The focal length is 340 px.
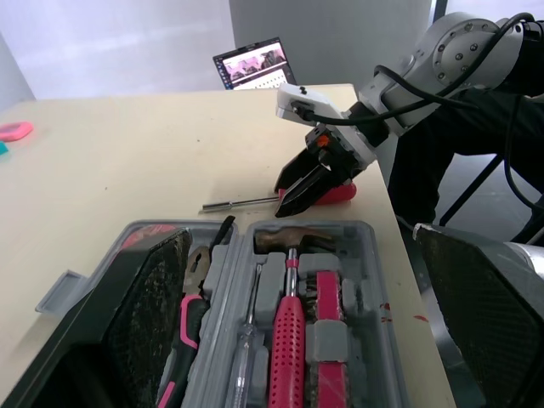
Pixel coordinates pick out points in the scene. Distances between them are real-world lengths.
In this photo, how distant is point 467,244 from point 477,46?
25.5 centimetres

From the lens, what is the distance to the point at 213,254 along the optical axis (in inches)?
11.71

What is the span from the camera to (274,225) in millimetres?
316

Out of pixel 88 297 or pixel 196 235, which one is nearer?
pixel 88 297

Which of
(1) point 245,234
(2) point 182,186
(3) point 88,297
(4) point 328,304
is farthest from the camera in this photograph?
(2) point 182,186

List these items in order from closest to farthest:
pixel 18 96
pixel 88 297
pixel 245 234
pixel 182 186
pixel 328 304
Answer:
pixel 88 297 → pixel 328 304 → pixel 245 234 → pixel 182 186 → pixel 18 96

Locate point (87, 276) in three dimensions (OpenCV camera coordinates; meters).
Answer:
(-0.172, 0.066, 0.303)

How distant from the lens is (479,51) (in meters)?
0.26

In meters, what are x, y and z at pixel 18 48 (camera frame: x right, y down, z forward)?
(-0.656, -0.400, 0.839)

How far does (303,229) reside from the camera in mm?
306

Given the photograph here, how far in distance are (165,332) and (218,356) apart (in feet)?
0.52

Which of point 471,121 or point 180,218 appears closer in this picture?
point 180,218

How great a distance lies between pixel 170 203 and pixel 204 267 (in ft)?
0.43

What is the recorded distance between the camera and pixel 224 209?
0.37 metres

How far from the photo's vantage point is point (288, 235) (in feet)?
0.99

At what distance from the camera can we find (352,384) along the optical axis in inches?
8.12

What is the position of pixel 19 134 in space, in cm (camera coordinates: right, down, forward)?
(-46.2, -12.8, 59.2)

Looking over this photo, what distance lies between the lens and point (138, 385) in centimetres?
6.5

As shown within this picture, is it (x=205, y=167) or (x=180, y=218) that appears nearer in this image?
(x=180, y=218)

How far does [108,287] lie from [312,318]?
0.650 feet

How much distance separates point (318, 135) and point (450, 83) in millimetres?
121

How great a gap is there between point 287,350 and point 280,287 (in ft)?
0.18

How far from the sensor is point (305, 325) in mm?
238
